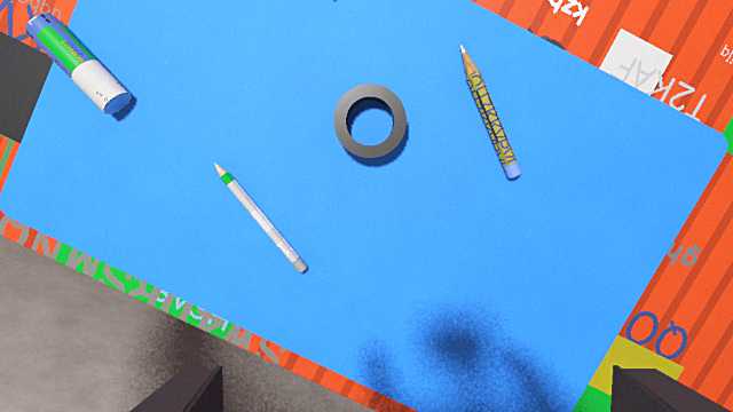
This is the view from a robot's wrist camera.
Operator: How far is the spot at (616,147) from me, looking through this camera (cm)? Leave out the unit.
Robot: 30.1
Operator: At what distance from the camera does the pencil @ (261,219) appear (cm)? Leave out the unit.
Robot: 30.1
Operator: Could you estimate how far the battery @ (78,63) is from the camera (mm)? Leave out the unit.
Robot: 276
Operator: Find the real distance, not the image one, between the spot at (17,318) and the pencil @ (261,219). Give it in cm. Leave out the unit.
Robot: 65.3
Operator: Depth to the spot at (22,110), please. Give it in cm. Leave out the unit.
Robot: 30.2
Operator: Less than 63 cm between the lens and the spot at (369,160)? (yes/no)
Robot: yes
